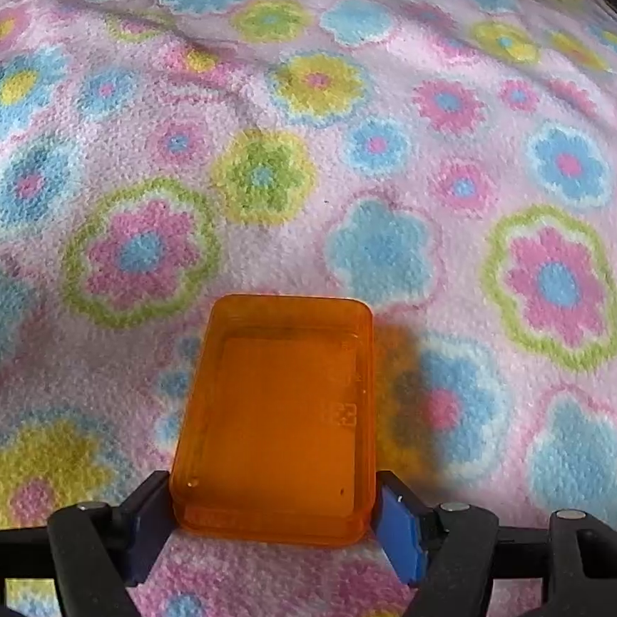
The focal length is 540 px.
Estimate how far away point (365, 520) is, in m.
0.135
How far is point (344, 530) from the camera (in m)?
0.136
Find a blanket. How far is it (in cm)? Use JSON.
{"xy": [128, 103], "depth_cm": 24.9}
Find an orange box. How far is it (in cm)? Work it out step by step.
Position in the image: (274, 458)
Endpoints: (185, 414), (373, 424)
Span in the image = √((373 − 185)² + (424 − 414)²) = 188 px
Real span ≈ 5.2 cm
Depth = focal length × real span / span in the image = 540 × 5.2 / 188 = 14.9 cm
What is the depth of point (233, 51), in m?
0.277
